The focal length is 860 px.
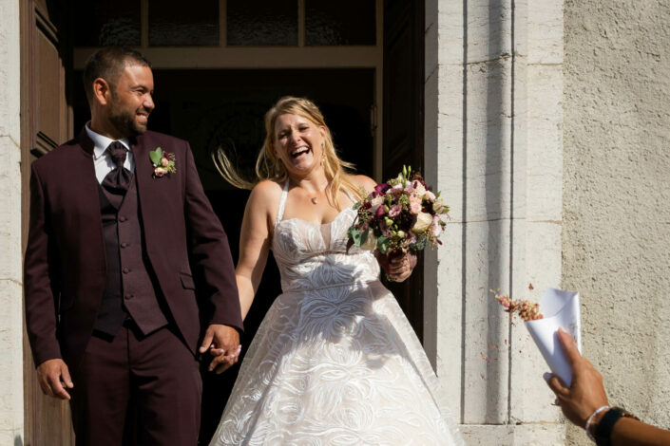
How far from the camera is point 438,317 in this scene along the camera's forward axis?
497 centimetres

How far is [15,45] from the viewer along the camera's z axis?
4.93m

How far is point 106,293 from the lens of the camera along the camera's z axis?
340cm

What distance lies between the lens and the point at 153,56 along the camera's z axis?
7051 millimetres

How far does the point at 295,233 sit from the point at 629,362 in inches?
85.3

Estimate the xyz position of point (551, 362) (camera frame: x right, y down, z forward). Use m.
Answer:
(0.52, 0.34, 2.05)

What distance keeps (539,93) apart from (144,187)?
2596 mm

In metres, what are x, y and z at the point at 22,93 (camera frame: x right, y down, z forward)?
(-1.82, -0.75, 4.98)

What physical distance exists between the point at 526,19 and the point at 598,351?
1.99 metres

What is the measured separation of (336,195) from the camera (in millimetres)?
4500

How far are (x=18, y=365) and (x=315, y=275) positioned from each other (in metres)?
1.80

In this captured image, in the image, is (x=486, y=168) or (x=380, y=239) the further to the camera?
(x=486, y=168)

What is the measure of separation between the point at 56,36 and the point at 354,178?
2521 mm

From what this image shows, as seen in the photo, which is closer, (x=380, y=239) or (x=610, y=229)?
(x=380, y=239)

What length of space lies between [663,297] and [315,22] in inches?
143

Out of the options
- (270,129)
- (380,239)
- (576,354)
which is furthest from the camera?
(270,129)

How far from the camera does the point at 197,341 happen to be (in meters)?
3.52

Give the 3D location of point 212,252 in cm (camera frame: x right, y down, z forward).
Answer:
(-51, 13, 360)

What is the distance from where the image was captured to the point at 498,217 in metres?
4.93

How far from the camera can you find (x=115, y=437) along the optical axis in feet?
11.1

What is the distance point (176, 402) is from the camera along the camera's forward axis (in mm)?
3393

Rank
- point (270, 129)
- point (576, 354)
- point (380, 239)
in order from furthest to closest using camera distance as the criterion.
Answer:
point (270, 129), point (380, 239), point (576, 354)

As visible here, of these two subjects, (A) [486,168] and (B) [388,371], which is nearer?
(B) [388,371]
